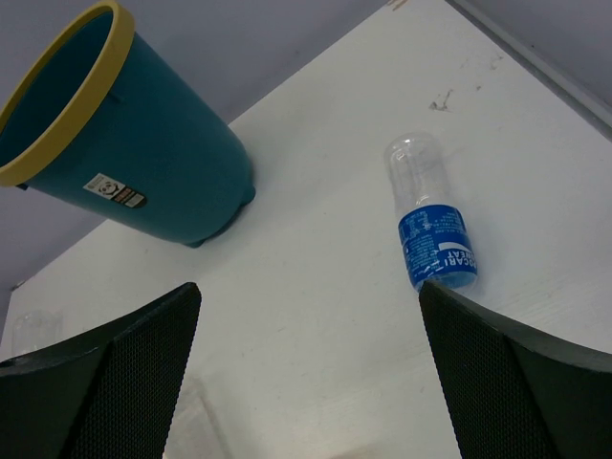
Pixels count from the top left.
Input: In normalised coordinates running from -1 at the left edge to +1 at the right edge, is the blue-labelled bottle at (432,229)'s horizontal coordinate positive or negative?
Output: positive
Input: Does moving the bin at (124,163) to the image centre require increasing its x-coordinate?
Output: yes
